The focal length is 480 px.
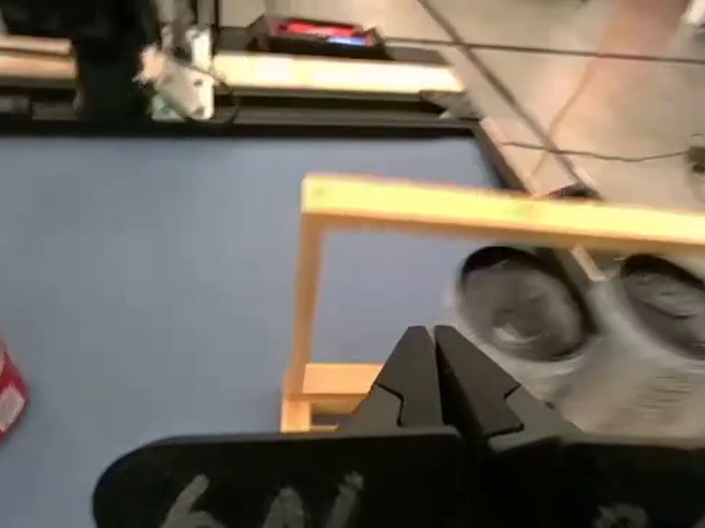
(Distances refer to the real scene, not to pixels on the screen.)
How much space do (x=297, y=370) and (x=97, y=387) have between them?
0.399 feet

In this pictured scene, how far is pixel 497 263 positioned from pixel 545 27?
3.54 meters

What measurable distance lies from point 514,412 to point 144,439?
0.26m

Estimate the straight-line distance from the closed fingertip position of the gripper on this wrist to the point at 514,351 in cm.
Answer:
6.8

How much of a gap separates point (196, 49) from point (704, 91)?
11.594ft

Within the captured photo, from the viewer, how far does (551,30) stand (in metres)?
3.10

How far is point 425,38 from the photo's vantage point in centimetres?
262.9

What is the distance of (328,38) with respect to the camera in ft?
5.37

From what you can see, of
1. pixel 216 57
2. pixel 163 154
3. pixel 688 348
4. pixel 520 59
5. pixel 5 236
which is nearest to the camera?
pixel 688 348

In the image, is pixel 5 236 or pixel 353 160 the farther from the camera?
pixel 353 160

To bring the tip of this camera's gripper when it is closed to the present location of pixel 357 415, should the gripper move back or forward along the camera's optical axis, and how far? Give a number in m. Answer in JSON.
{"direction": "back", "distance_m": 0.042}

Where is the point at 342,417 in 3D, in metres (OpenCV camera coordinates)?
(-0.005, 0.093, 0.291)

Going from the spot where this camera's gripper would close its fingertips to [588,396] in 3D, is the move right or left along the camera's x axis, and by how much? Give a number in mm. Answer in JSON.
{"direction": "right", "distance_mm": 82}

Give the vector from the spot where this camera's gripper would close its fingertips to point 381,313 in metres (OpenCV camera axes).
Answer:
(0.003, 0.017, 0.246)

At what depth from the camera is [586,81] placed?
2.68 m

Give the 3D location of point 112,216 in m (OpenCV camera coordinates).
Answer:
(-0.181, -0.036, 0.376)

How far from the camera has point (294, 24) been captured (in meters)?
1.66

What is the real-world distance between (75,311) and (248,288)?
108 mm

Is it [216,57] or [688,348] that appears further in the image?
[216,57]

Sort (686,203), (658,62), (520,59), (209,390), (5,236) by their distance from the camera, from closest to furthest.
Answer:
(209,390), (5,236), (686,203), (520,59), (658,62)

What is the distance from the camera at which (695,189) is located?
6.854 feet

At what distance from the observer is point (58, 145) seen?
0.42 meters

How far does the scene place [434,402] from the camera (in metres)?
0.07

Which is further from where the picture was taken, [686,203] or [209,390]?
[686,203]

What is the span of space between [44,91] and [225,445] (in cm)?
52.1

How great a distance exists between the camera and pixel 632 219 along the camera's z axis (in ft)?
0.64

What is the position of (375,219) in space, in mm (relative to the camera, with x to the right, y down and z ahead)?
(9, -17, 176)
